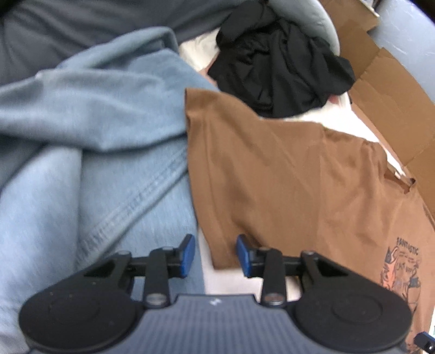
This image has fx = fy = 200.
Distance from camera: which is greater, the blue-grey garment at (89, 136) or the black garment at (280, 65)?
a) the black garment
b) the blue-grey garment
a
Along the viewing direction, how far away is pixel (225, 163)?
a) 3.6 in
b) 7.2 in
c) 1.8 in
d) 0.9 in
b
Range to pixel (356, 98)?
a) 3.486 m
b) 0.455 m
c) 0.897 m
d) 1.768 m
b
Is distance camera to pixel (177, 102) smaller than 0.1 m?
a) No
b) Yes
a
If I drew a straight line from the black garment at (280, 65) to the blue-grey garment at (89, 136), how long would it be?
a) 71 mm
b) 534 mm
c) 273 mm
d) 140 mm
c
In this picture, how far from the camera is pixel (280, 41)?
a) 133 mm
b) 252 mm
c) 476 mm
b
